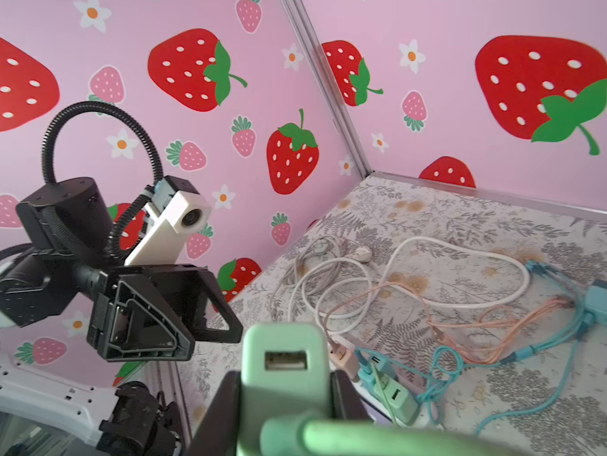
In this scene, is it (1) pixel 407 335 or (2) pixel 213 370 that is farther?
(2) pixel 213 370

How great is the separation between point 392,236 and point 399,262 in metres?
0.079

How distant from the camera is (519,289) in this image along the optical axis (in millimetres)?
485

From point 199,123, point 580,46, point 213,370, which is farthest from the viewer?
point 199,123

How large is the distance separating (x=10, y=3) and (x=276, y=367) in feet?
2.653

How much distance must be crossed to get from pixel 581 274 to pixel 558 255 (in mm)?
42

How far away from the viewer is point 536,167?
1.888ft

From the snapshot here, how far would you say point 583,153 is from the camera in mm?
504

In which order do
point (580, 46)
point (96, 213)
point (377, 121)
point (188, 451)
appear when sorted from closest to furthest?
point (188, 451)
point (96, 213)
point (580, 46)
point (377, 121)

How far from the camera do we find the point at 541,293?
1.539ft

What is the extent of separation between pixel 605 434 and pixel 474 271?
0.240 metres

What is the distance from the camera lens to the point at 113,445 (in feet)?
1.517

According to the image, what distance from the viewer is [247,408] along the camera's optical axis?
3.29 inches

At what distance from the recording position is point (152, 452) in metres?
0.520

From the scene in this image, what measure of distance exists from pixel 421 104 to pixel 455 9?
0.641 feet

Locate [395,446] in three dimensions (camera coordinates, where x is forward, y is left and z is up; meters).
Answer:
(0.068, -0.019, -0.043)

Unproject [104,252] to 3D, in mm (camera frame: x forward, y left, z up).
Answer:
(307, 203, -23)

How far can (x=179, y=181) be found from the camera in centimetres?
28.6

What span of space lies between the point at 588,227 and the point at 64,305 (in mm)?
726

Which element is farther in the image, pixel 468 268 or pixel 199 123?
pixel 199 123

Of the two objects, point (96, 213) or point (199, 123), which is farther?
point (199, 123)

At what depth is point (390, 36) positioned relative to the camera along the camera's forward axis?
63.6 centimetres

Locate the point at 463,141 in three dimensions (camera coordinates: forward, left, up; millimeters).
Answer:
(662, -333, 171)
